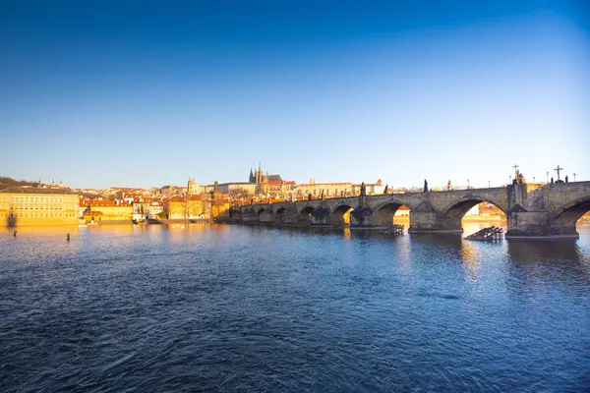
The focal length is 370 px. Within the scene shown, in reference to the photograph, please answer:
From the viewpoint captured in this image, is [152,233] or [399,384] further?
[152,233]

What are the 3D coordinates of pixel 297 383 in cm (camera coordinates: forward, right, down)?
(1033, 7, 518)

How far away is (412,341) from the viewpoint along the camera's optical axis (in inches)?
524

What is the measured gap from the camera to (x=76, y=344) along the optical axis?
516 inches

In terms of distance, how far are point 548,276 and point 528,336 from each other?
13311mm

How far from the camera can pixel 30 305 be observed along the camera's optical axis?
60.1 ft

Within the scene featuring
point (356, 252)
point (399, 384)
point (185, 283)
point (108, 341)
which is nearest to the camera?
point (399, 384)

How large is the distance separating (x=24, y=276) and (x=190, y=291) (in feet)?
44.7

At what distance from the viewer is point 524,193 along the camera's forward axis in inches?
1783

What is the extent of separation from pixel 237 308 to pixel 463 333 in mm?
9788

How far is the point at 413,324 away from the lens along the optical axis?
1508 cm

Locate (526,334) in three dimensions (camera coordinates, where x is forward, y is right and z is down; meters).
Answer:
(13.84, 8.59, 5.12)

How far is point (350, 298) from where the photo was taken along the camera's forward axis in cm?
1947

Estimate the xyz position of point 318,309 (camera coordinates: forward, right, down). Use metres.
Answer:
(17.30, 1.07, 5.26)

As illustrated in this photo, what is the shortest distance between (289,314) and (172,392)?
24.1 ft

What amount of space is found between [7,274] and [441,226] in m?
54.7

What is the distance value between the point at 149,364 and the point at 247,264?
2012 centimetres

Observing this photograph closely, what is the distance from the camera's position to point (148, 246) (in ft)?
160

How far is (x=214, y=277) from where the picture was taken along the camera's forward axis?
2575 cm

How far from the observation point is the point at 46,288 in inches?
871

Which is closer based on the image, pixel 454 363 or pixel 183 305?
pixel 454 363

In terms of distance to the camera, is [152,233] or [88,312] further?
[152,233]

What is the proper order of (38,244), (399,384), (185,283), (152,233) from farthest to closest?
(152,233)
(38,244)
(185,283)
(399,384)
